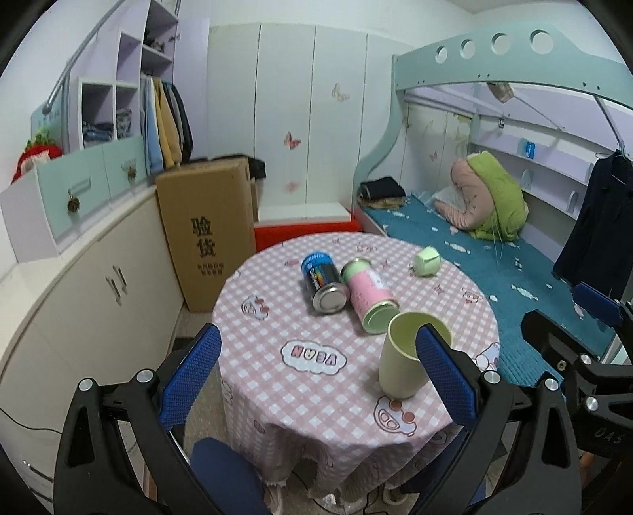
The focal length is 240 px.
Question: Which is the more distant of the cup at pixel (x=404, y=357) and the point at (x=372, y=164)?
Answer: the point at (x=372, y=164)

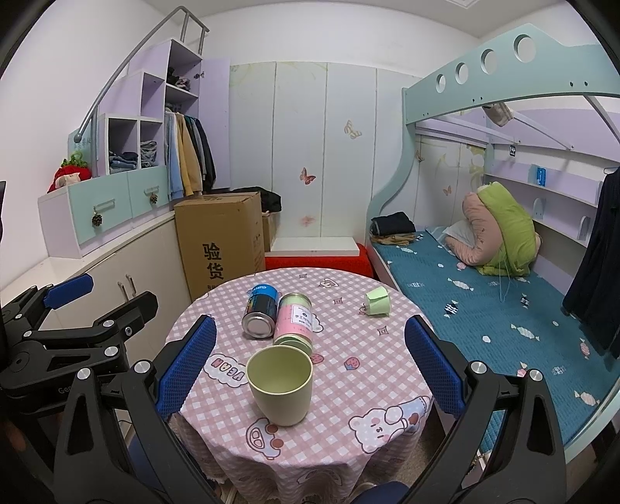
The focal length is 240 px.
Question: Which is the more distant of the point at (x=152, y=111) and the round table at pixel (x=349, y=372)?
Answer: the point at (x=152, y=111)

